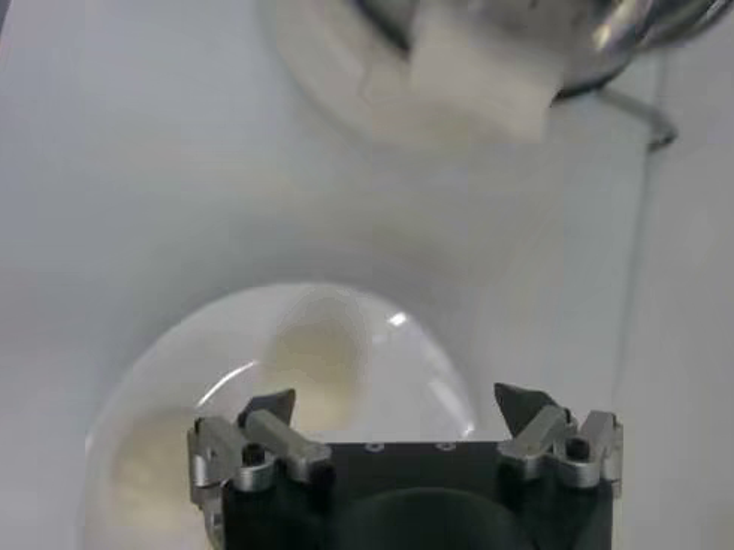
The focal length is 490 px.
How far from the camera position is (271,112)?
1.319 ft

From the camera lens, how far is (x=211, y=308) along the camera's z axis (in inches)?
13.90

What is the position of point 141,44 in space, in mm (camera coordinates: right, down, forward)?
(-169, -173, 372)

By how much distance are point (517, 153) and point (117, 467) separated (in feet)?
1.410

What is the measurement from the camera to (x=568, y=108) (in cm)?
50.0

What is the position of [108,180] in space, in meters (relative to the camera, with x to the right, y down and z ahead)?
(-0.188, -0.069, 0.361)

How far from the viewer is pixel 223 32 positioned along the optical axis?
392mm

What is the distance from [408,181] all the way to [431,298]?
0.106 meters

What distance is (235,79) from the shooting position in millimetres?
394

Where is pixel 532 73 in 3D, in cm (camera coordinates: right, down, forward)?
(8.3, -10.0, 24.5)

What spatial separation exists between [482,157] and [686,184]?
216mm

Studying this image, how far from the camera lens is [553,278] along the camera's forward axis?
1.592ft

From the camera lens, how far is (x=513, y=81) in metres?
0.242

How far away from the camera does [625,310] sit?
513mm

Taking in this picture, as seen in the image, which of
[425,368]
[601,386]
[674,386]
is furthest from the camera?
[601,386]

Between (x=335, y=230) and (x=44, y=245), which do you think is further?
(x=335, y=230)

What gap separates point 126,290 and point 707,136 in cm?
54.7

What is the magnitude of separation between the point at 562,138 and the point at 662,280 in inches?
6.90

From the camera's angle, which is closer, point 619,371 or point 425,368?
point 425,368

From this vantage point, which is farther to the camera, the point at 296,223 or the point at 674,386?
the point at 674,386

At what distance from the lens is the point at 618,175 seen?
516 millimetres

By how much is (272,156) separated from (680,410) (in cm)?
42.7

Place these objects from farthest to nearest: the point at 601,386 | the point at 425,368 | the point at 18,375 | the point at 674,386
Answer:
the point at 601,386
the point at 674,386
the point at 425,368
the point at 18,375
